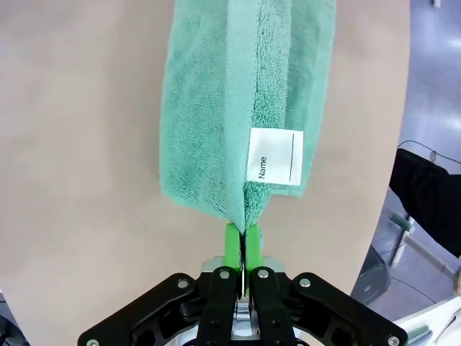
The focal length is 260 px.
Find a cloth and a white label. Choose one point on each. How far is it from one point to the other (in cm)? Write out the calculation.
Cloth: at (428, 192), depth ≈ 59.1 cm
White label: at (276, 148), depth ≈ 13.7 cm
Offset in the image plane ≈ 53.5 cm
Depth offset = 59.1 - 13.7 = 45.4 cm
Total distance = sqrt(offset in the image plane^2 + depth offset^2) = sqrt(53.5^2 + 45.4^2) = 70.2 cm
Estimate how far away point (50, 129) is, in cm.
23.6
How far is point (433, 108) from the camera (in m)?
1.33
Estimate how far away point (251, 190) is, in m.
0.14
